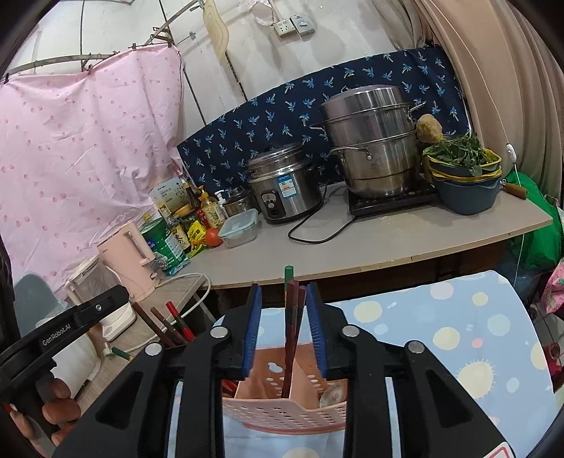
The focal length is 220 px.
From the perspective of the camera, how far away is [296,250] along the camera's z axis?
0.61m

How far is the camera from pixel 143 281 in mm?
620

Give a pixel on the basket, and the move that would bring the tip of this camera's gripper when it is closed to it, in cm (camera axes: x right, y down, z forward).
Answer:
(282, 409), offset (-0.2, 13.2, 3.5)

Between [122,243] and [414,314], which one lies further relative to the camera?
[122,243]

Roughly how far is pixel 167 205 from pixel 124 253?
1.564ft

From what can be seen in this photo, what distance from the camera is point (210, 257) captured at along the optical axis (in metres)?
0.80

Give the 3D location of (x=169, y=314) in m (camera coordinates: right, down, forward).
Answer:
(-0.298, 0.203, 0.488)

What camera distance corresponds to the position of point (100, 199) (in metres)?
0.64

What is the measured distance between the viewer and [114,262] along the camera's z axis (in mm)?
548

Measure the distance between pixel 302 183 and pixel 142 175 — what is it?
78.1cm

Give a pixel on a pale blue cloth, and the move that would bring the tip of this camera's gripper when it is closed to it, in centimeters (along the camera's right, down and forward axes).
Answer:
(458,317), offset (29.5, 10.0, 13.2)

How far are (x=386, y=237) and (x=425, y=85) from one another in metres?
0.71

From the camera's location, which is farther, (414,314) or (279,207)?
(279,207)

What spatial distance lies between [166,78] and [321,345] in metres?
1.38

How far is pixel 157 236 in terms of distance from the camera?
2.348 feet

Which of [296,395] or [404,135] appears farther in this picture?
[404,135]

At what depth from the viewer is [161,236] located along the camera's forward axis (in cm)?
72.7

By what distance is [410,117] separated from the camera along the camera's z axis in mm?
476

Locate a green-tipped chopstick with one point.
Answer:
(288, 273)

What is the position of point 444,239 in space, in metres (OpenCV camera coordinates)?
(0.369, 0.007, 0.402)
